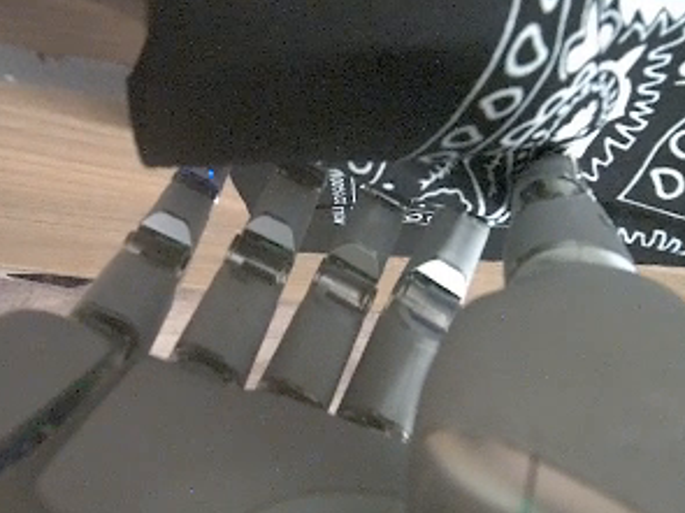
**How much deeper does pixel (128, 207) sit in the image than pixel (80, 84)? Tell me briefly.**
I'd say 2.3 inches.

**How much deeper does pixel (89, 251) sit in the image than pixel (12, 29)? Tell me briefly.**
I'd say 4.6 inches.

**Distance of pixel (38, 52) from the lens? Tell me briefly.**
Around 4.5 inches.

